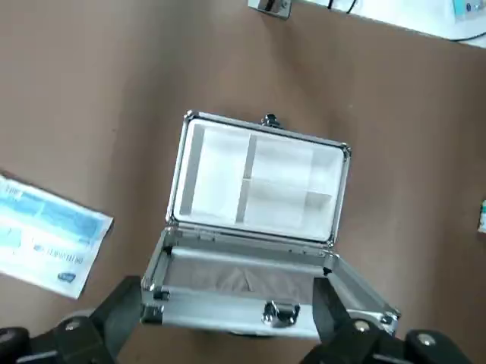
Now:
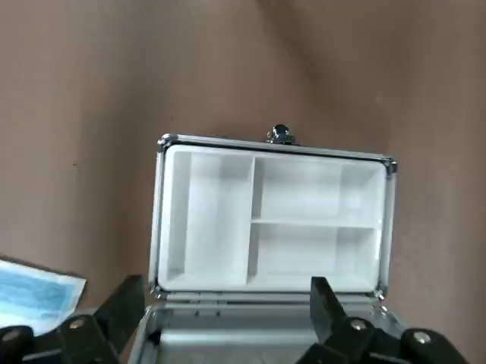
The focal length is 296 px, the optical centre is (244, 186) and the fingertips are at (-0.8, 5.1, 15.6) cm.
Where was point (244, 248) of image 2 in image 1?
[236, 198]
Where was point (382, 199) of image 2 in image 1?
[339, 174]
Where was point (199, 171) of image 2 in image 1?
[210, 140]
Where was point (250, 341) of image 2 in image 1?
[236, 260]
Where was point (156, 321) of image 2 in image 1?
[169, 240]
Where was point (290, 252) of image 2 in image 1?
[270, 206]
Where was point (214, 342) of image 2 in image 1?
[210, 258]
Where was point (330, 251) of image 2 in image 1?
[299, 209]
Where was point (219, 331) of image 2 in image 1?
[213, 252]
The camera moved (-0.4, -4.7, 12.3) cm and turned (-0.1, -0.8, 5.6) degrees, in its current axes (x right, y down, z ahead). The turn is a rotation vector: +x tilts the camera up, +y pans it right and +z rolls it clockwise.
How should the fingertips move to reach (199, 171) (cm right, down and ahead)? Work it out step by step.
Same point in image 1: (210, 140)
Lens distortion: small
Without the rotation = (210, 140) rotated by (0.1, 0.8, -5.6) degrees = (210, 143)
Parallax in y = 143 − 171 = -28 px
Pixels from centre = 143 − 186 = -43 px
Depth = (focal length × move down − pixels from centre × move ahead) / parallax = (296 × (-4.7) − (-43) × 12.3) / (-28) = (-1391.2 − (-528.9)) / (-28) = -862.3 / (-28) = 30.8 cm
Right of the camera = (x − centre x) × depth / focal length = (199 − 244) × 30.8 / 296 = -4.7 cm
Down from the camera = (y − centre y) × depth / focal length = (171 − 186) × 30.8 / 296 = -1.6 cm
Offset = (right, down, depth) − fingertips = (-4.7, -1.6, 30.8) − (-0.8, 5.1, 15.6) = (-3.9, -6.7, 15.2) cm
Would the fingertips close on that exact spot? no
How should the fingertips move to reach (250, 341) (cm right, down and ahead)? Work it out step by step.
Same point in image 1: (236, 260)
Lens distortion: small
Without the rotation = (236, 260) rotated by (0.1, 0.8, -5.6) degrees = (247, 260)
Parallax in y = 260 − 341 = -81 px
Pixels from centre = 260 − 186 = 74 px
Depth = (focal length × move down − pixels from centre × move ahead) / parallax = (296 × (-4.7) − 74 × 12.3) / (-81) = (-1391.2 − 910.2) / (-81) = -2301.4 / (-81) = 28.4 cm
Right of the camera ≈ 0.6 cm
Down from the camera ≈ 15.1 cm
Offset = (right, down, depth) − fingertips = (0.6, 15.1, 28.4) − (-0.8, 5.1, 15.6) = (1.4, 10.0, 12.8) cm
Would the fingertips close on that exact spot? no
